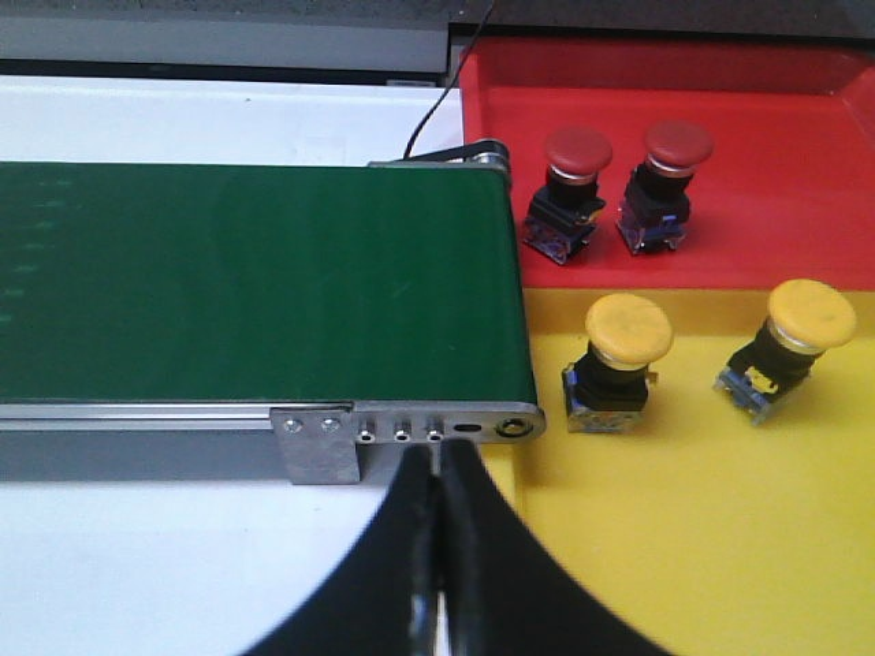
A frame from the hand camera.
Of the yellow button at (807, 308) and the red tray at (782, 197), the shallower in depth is the yellow button.
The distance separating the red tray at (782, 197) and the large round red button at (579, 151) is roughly 0.189m.
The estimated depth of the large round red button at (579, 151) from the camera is 0.367m.
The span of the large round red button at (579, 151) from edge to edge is 0.036m.
